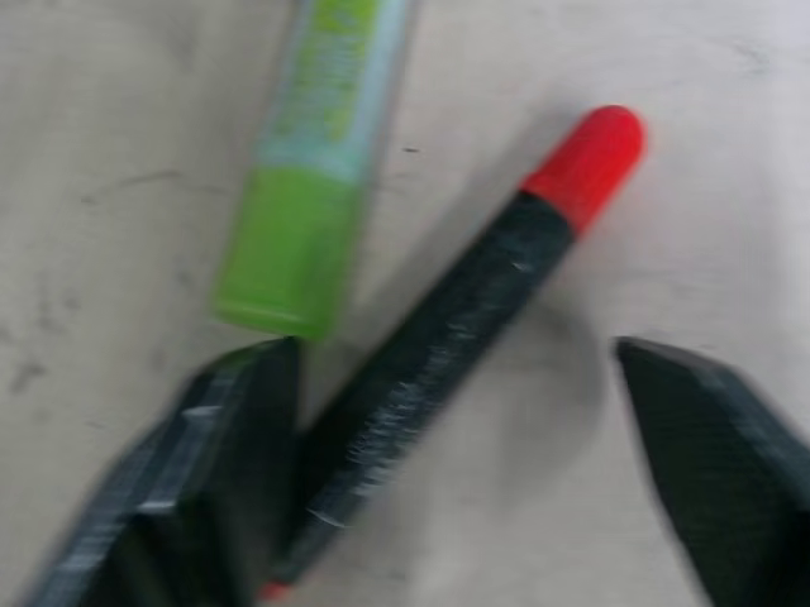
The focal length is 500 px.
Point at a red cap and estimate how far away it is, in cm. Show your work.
Position in the image: (592, 165)
Edges: (565, 141), (619, 184)
Span in pixels = √((619 - 565)² + (184 - 141)²) = 69 px
Physical span ≈ 1.5 cm
Distance from the camera = focal length × physical span / span in pixels = 500 × 1.5 / 69 = 10.9 cm
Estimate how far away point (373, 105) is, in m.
0.11
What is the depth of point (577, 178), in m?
0.10
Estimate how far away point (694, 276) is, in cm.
11.0
